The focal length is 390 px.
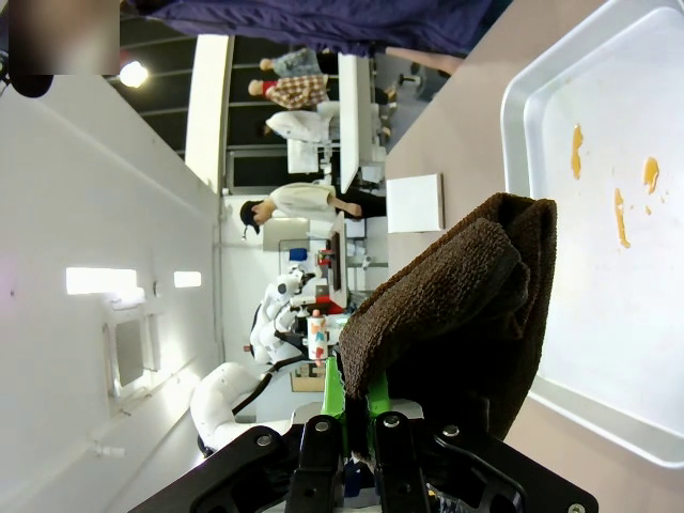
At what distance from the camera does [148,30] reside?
4742 mm

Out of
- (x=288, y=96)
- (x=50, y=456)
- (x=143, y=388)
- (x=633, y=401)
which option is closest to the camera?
(x=633, y=401)

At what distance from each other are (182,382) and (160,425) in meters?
0.79

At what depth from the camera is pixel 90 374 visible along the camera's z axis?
7.152 ft

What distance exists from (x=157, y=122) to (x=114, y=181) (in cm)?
301.3

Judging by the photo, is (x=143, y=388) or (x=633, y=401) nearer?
(x=633, y=401)

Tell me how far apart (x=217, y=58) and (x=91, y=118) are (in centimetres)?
380.3

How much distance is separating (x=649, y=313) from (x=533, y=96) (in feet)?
0.91

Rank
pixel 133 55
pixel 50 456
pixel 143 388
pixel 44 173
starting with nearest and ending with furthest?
1. pixel 50 456
2. pixel 44 173
3. pixel 143 388
4. pixel 133 55

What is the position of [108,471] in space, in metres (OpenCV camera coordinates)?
(-1.656, 1.475, 2.135)

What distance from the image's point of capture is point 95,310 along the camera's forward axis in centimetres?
236.6

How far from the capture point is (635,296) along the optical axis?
259 millimetres

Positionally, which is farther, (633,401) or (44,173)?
(44,173)

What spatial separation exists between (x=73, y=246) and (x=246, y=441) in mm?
2659

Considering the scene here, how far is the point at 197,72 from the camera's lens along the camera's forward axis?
5323 mm

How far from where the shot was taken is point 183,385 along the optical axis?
4.03 m

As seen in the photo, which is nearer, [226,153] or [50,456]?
[50,456]

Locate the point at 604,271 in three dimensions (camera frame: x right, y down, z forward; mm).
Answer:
(236, 8, 298)

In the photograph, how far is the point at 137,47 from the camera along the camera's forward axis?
4.97 meters

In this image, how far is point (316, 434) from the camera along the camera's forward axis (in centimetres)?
9.5

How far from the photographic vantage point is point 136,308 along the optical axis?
9.953 feet

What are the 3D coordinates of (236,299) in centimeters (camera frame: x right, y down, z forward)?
(-162.0, 55.8, 583.4)

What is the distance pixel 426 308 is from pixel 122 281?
3237 mm
